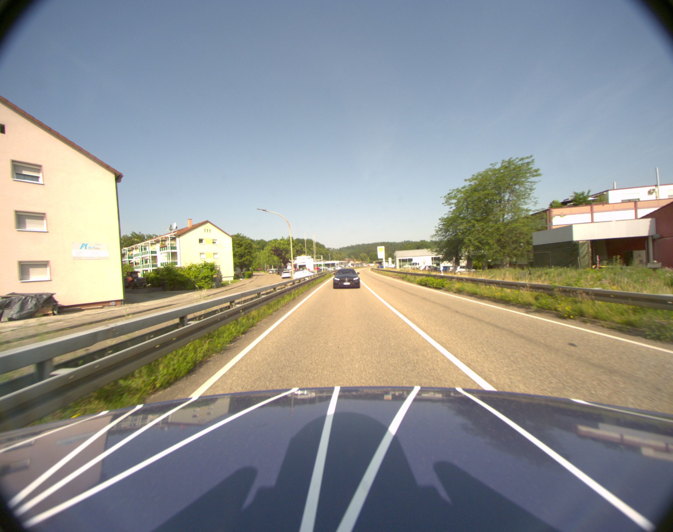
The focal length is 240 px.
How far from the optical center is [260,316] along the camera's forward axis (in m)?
7.54

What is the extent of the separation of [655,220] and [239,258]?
244ft

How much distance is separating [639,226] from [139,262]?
253 feet

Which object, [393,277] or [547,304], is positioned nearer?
[547,304]

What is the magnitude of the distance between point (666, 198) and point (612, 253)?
26.5 m

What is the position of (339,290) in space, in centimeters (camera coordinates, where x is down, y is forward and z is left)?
(152, 1634, -9)

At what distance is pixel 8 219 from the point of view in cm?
1201

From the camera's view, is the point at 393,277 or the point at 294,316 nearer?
the point at 294,316

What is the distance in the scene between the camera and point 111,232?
594 inches

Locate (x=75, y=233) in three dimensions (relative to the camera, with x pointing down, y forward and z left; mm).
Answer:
(-2041, 13816, 15347)

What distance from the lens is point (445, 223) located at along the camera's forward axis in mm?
49045

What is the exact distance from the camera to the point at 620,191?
3745cm

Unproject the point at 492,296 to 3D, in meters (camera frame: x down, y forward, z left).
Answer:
(1.15, 9.71, -6.37)

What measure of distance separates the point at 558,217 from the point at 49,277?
55198 millimetres

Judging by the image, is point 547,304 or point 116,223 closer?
point 547,304

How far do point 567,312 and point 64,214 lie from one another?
2344 cm

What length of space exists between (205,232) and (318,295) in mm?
38238

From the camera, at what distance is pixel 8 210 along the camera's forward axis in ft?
39.4

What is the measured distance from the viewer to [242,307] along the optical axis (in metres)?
7.06

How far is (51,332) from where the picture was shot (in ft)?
28.5

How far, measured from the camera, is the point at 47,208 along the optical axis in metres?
13.0

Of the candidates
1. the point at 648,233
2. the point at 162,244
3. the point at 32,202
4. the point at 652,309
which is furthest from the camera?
the point at 162,244

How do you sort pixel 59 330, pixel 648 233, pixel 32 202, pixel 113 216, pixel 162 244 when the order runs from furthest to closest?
pixel 162 244 → pixel 648 233 → pixel 113 216 → pixel 32 202 → pixel 59 330
